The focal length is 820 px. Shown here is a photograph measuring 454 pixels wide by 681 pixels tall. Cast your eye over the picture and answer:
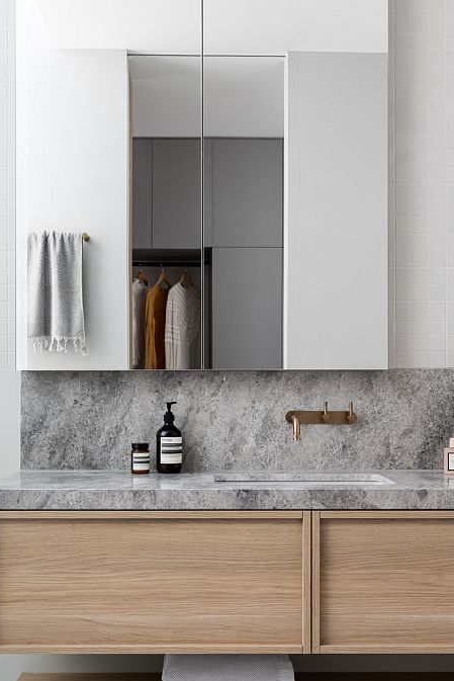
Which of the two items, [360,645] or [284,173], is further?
[284,173]

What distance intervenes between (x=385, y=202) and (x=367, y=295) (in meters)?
0.28

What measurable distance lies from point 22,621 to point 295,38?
5.83ft

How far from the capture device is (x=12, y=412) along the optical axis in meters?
2.43

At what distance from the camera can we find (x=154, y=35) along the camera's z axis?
2.43 m

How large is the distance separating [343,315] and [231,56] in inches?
32.2

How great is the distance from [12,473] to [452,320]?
1.39 meters

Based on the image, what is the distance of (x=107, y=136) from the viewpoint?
2.41m

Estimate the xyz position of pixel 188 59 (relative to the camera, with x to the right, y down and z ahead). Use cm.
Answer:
(-11, -81, 243)

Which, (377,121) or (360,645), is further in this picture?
(377,121)

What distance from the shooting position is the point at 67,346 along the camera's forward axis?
7.84 ft

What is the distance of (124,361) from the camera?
2388 mm

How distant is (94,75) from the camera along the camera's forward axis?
2417 mm

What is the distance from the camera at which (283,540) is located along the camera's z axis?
195 cm

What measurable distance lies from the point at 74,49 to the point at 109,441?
1144 mm

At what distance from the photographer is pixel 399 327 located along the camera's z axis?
8.12 ft

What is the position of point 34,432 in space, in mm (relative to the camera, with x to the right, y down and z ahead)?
(-573, 274, 2419)

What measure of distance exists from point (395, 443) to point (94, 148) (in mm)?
1240

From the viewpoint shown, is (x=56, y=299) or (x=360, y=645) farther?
(x=56, y=299)

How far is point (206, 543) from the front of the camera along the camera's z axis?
6.37 ft

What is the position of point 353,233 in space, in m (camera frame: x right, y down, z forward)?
(0.37, -0.31, 2.43)
